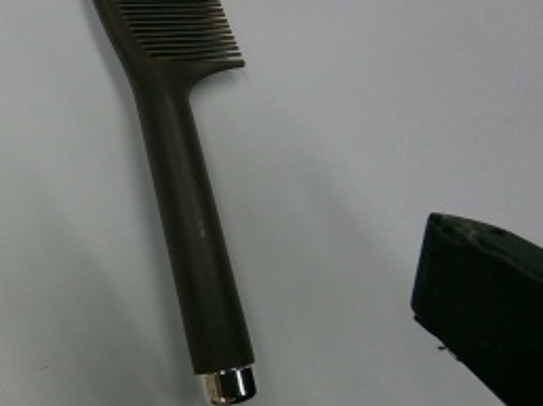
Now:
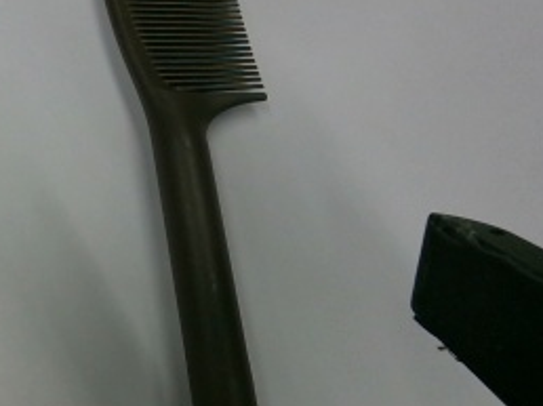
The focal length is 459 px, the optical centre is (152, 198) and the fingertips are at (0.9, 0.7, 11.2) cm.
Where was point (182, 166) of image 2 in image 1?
[166, 126]
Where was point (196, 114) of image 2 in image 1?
[178, 79]
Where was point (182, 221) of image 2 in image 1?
[169, 177]
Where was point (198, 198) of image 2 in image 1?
[183, 155]
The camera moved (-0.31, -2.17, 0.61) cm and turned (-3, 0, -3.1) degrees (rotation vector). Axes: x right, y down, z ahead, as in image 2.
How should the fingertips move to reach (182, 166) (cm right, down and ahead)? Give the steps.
Same point in image 1: (166, 126)
Lens distortion: small
With the camera's turn undone = (166, 126) rotated by (3, 0, 3.1) degrees = (171, 102)
Disparity in y = 102 − 166 = -64 px
Pixels from centre = 102 − 198 = -96 px
Depth = (focal length × move down − pixels from centre × move ahead) / disparity = (459 × (-2.17) − (-96) × 0.61) / (-64) = (-996.03 − (-58.56)) / (-64) = -937.47 / (-64) = 14.6 cm
Right of the camera = (x − centre x) × depth / focal length = (182 − 152) × 14.6 / 459 = 1.0 cm
Down from the camera = (y − centre y) × depth / focal length = (166 − 198) × 14.6 / 459 = -1.0 cm
From the fingertips = (right, down, depth) − fingertips = (1.0, -1.0, 14.6) − (0.9, 0.7, 11.2) = (0.1, -1.7, 3.4) cm
Is that point where the fingertips would close? no
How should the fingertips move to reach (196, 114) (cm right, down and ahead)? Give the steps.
Same point in image 1: (178, 79)
Lens distortion: small
With the camera's turn undone = (178, 79) rotated by (3, 0, 3.1) degrees = (186, 55)
Disparity in y = 55 − 114 = -59 px
Pixels from centre = 55 − 198 = -143 px
Depth = (focal length × move down − pixels from centre × move ahead) / disparity = (459 × (-2.17) − (-143) × 0.61) / (-59) = (-996.03 − (-87.23)) / (-59) = -908.8 / (-59) = 15.4 cm
Right of the camera = (x − centre x) × depth / focal length = (196 − 152) × 15.4 / 459 = 1.5 cm
Down from the camera = (y − centre y) × depth / focal length = (114 − 198) × 15.4 / 459 = -2.8 cm
From the fingertips = (right, down, depth) − fingertips = (1.5, -2.8, 15.4) − (0.9, 0.7, 11.2) = (0.6, -3.5, 4.2) cm
Is that point where the fingertips would close? no
